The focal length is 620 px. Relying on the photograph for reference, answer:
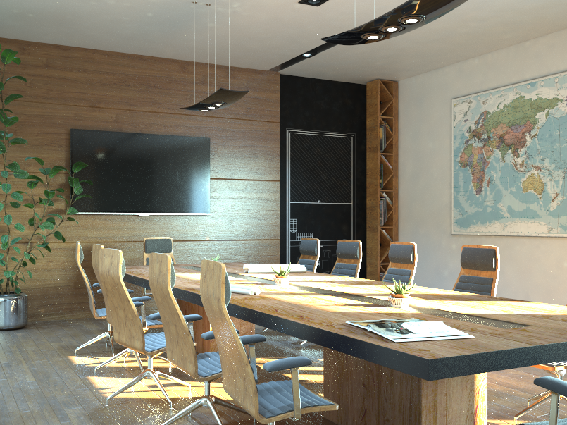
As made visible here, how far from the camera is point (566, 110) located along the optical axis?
25.7 feet

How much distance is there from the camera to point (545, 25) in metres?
7.76

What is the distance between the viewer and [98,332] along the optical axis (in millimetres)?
7371

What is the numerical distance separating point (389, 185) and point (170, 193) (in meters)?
3.82

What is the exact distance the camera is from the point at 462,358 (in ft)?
7.97

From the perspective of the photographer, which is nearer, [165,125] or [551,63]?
[551,63]

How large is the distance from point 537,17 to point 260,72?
4114 mm

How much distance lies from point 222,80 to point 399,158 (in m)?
3.29

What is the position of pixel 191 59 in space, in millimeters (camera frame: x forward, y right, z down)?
(9202, -1352, -2253)

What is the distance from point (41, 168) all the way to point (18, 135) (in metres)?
0.51

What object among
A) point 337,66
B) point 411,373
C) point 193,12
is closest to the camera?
point 411,373

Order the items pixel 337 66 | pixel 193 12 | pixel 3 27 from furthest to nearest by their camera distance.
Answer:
1. pixel 337 66
2. pixel 3 27
3. pixel 193 12

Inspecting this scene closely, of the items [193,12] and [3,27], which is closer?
[193,12]

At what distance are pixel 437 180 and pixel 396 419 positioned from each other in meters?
6.77

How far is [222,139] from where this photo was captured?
9.52 m

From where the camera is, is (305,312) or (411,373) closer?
(411,373)

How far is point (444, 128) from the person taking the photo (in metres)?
9.74

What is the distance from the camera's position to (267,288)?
191 inches

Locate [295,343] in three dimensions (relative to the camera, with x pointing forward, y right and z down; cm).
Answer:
(675, 13, 142)

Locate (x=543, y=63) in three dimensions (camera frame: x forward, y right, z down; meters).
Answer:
(8.17, 3.34, -1.91)

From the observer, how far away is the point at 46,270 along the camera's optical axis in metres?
8.25

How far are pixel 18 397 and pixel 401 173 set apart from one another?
7.50 m

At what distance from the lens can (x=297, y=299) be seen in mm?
4182
